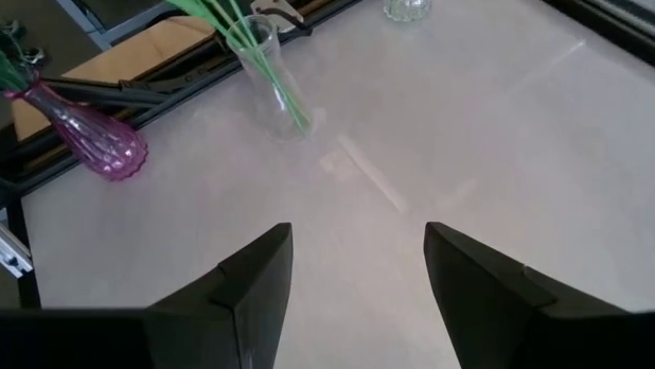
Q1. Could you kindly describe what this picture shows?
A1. Two black gripper fingers reach over a pale tabletop, with a pink-purple vase and a clear vase holding green stems near its far left edge and another clear glass object at the top.

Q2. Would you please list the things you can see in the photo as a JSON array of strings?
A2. ["pale tabletop", "pink-purple vase", "clear glass vase", "green stems", "clear glass object at the top edge", "black gripper fingers", "dark frame rails"]

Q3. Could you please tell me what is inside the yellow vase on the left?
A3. The vase is pinkish-purple, with green stems.

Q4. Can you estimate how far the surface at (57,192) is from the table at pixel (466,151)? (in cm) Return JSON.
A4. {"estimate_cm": 50.7}

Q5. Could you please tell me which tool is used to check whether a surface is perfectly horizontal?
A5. A spirit level.

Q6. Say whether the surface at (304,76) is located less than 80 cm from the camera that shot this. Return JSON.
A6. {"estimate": true}

